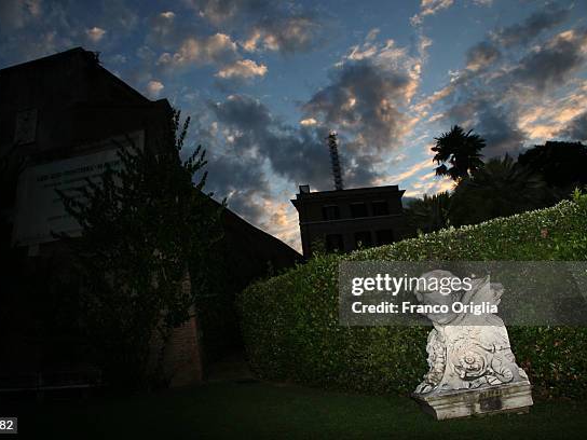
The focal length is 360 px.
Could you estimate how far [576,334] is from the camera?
549 cm

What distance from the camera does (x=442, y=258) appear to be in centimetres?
672

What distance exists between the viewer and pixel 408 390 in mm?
6673

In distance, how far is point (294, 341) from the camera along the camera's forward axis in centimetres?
869

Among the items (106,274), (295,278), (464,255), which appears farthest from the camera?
(106,274)

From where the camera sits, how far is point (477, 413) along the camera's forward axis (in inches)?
208

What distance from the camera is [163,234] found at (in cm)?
963

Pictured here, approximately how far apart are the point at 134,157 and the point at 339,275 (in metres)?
6.79

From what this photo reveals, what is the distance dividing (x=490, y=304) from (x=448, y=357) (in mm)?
1047

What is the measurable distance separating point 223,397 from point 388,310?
4110 millimetres

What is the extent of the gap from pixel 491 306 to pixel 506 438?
75.8 inches

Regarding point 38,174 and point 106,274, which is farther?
point 38,174

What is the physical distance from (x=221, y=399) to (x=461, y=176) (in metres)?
51.9

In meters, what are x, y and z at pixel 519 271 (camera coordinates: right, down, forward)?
(3.66, 0.83, 6.03)

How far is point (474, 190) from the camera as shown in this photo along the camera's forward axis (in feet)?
110

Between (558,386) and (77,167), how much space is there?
14.5 metres

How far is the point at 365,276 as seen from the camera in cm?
751

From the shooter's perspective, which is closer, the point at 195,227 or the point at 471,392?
the point at 471,392

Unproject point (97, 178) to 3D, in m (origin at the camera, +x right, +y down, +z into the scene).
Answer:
(-6.80, -1.44, 12.30)

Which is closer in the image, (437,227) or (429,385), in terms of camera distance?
(429,385)

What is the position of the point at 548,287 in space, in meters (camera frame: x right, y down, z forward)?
(3.97, 1.05, 5.81)

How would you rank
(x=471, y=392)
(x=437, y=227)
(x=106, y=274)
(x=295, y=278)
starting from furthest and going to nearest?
(x=437, y=227) → (x=106, y=274) → (x=295, y=278) → (x=471, y=392)

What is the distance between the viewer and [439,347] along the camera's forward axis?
5794 mm
